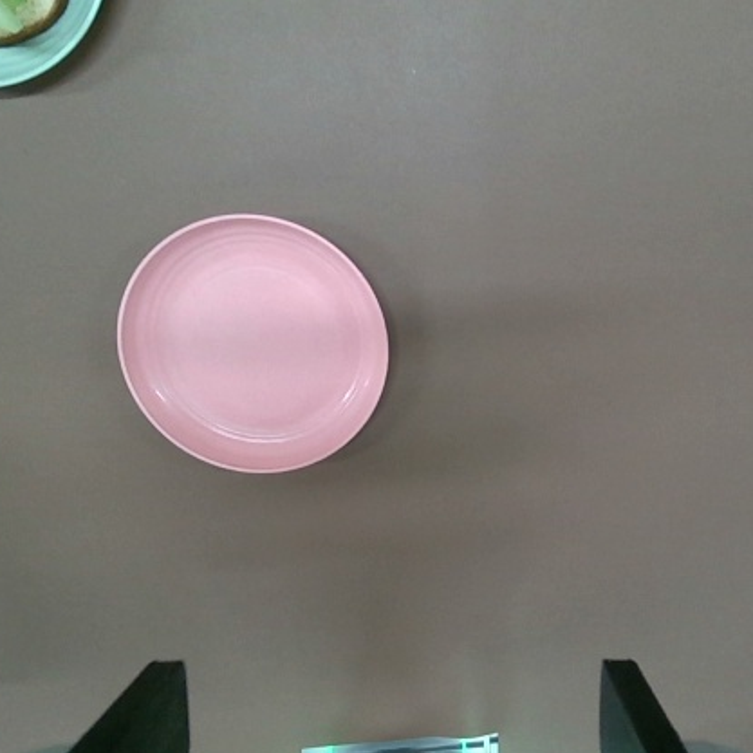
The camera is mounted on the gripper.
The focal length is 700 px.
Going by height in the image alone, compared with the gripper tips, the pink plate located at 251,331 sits higher.
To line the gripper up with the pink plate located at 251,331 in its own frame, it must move 9.0 centimetres up.
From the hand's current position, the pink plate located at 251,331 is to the left.
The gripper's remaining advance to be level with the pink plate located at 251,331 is 38.3 centimetres.
